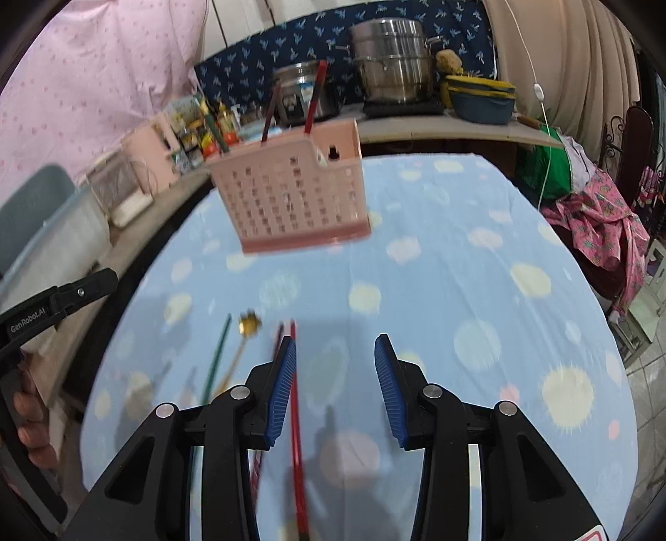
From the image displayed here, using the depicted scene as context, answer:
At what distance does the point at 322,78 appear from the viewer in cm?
18.4

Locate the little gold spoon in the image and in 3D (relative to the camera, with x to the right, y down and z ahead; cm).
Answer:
(249, 323), at (-9.0, 4.7, 26.0)

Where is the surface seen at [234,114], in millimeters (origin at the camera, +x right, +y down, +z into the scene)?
(-465, -772, 957)

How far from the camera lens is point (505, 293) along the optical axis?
8.94 inches

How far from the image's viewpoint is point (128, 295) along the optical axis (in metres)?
0.400

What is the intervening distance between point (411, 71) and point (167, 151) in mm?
827

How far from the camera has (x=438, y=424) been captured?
0.200ft

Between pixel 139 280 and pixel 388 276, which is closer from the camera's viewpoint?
pixel 388 276

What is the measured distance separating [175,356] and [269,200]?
221 mm

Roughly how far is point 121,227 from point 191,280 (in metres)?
0.441

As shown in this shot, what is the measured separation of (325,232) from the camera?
1.078 ft

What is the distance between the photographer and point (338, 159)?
0.318 metres

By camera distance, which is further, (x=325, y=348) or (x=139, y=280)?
(x=139, y=280)

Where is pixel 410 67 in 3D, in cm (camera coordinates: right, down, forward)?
(24.3, -68.1, 58.9)

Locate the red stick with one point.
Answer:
(296, 437)

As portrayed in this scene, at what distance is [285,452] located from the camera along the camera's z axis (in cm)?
17.0

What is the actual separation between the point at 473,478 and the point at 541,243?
0.966 feet

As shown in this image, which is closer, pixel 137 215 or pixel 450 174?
pixel 450 174

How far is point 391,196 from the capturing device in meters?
0.396
